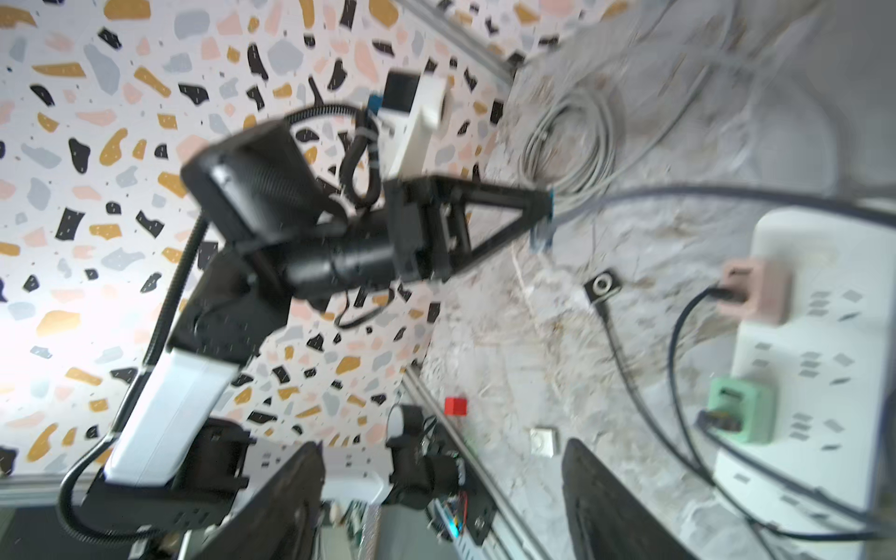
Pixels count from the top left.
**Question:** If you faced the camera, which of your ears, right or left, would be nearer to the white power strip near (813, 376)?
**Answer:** left

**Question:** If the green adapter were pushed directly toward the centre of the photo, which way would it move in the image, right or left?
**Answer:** left

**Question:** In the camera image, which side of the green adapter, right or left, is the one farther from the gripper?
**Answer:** right

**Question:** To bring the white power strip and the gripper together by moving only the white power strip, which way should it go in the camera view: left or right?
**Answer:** left

